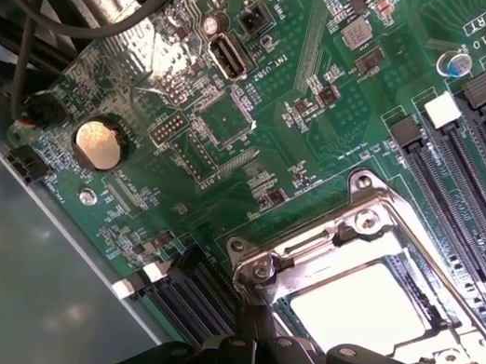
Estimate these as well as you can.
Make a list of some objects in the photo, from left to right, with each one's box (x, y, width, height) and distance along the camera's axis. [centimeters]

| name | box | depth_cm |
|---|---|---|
| silver capacitor | [201, 11, 29, 27] | 10.9 |
| black USB port | [209, 34, 39, 47] | 11.1 |
| silver capacitor | [436, 51, 37, 27] | 10.2 |

